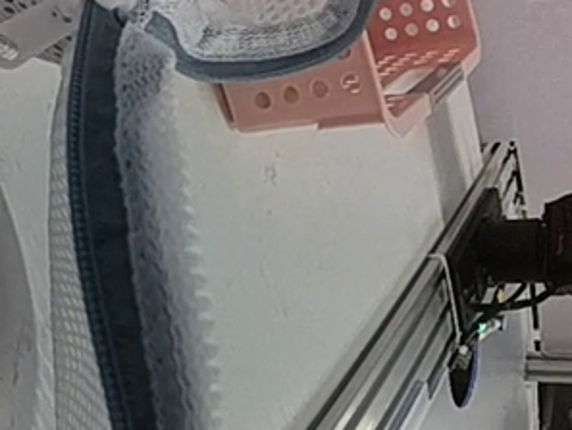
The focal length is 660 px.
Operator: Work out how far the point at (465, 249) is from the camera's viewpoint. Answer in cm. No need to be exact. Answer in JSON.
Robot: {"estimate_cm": 58}
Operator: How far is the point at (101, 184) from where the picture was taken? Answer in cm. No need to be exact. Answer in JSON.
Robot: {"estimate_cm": 7}
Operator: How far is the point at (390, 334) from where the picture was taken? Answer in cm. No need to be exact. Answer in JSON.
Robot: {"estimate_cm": 45}
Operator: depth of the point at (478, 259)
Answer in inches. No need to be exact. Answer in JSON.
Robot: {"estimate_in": 24}
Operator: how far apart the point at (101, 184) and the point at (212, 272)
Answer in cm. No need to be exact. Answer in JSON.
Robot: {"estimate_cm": 23}
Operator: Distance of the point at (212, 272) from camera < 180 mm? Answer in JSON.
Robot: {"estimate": false}
